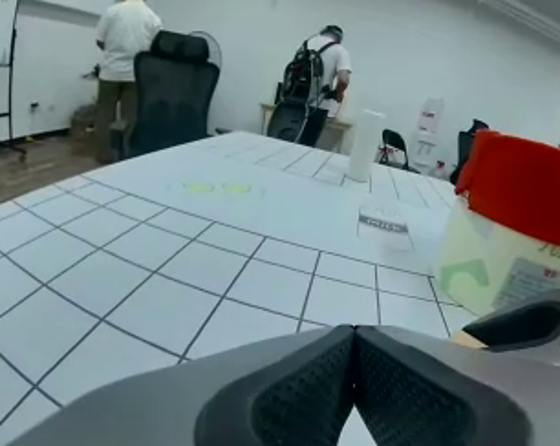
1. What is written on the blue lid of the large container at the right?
The lid of that container is red, not blue.
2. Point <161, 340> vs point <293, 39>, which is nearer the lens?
Point <161, 340>
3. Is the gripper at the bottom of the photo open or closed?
The gripper looks closed, with its two dark textured fingertips meeting.
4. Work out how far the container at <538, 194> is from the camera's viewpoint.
Approx. 0.18 m
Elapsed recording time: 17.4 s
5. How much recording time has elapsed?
The elapsed recording time is 17.4 seconds.
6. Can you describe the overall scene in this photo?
A gripper reaches over a white table marked with a dark grid, with a red-lidded container on the right and a few other items on the surface. In the background, two people in white tops stand near the wall of a white-walled room. Several chairs are also around the room.
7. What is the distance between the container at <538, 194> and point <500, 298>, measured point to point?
Approx. 0.12 m
